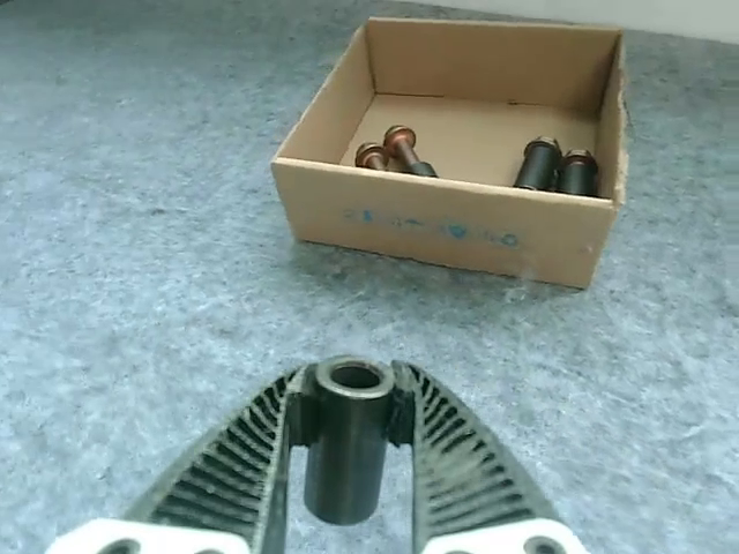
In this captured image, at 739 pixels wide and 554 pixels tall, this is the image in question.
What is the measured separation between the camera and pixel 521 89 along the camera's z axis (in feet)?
1.085

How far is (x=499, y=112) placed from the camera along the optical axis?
1.108ft

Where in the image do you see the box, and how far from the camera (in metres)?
[439, 224], 0.242 metres

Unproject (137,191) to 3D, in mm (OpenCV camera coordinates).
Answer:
(-156, -55, 333)

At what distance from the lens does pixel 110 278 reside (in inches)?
11.19

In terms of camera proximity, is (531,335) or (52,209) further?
(52,209)

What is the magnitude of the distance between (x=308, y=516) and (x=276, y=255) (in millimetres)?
137

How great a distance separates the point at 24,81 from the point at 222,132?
9.08 inches

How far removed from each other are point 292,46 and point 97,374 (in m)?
0.313

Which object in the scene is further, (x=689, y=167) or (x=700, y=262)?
(x=689, y=167)

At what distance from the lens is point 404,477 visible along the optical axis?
7.80 inches

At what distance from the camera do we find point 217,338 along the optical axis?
0.250 meters

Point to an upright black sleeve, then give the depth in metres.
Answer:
(349,446), 0.112 metres

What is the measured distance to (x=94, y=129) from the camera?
38.8cm

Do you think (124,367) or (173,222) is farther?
(173,222)

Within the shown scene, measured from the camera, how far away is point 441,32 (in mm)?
316

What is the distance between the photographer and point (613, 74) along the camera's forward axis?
0.293 metres

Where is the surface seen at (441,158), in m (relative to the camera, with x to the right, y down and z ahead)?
(0.036, -0.073, 0.318)

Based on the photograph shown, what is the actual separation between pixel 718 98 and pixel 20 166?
47.1 cm
